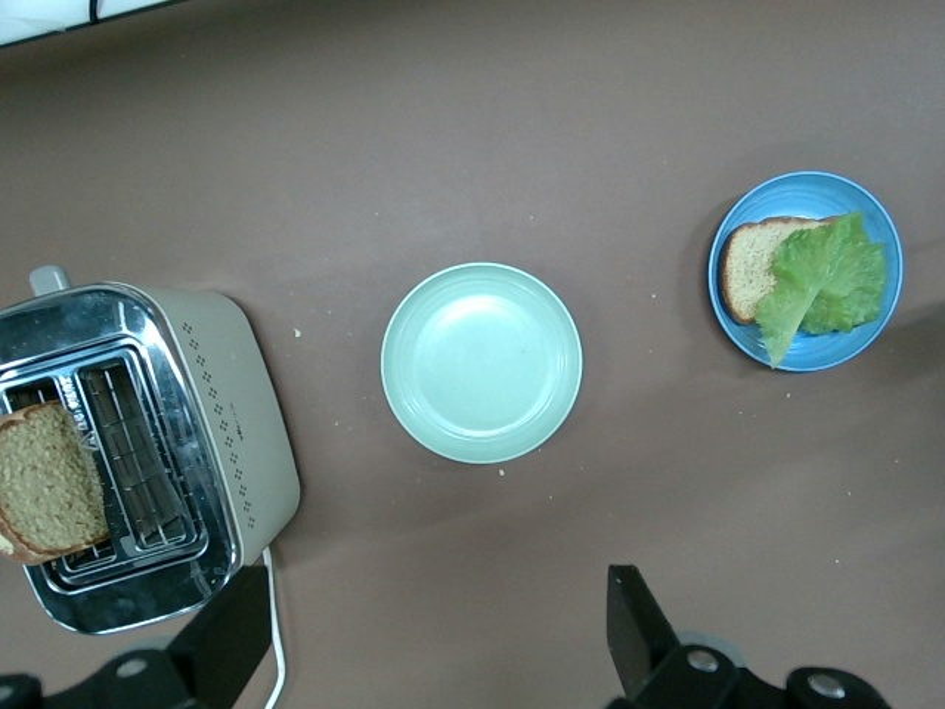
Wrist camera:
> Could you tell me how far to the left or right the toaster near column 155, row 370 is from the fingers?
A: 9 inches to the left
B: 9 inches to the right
A
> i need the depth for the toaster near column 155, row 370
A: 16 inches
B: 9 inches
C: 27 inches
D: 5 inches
A
